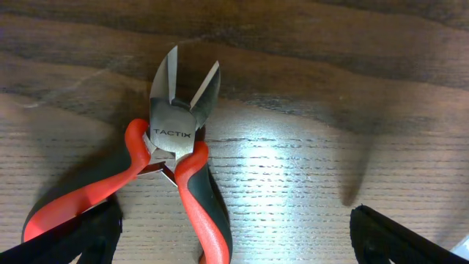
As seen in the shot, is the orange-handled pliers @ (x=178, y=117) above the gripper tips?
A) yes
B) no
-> A
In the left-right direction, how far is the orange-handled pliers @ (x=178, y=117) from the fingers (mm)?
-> 16 millimeters left
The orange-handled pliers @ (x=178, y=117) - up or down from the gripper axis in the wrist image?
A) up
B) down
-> A
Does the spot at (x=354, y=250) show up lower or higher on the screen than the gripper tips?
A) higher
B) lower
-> B
